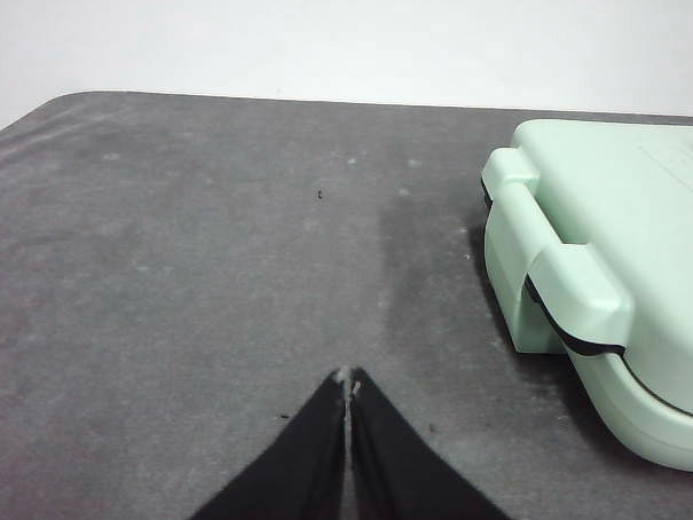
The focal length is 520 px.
Which is the far one, the closed grill plate at column 614, row 261 or the spot at column 667, row 156? Reply in plain English.
That would be the spot at column 667, row 156.
When you look at this picture and think about how far things are from the camera, which would you say is nearer, the spot at column 319, row 197 or the spot at column 355, row 431? Reply in plain English.
the spot at column 355, row 431
What depth would a depth sensor at the camera report for the spot at column 679, row 217? No need to be exact. Reply in plain English.
Its depth is about 26 centimetres.
the depth at the spot at column 217, row 450? No need to be exact. Reply in plain English.
About 24 centimetres from the camera.
Camera-to-spot at column 398, row 221 range? No need to be exact. Reply in plain English.
Somewhere near 43 centimetres.
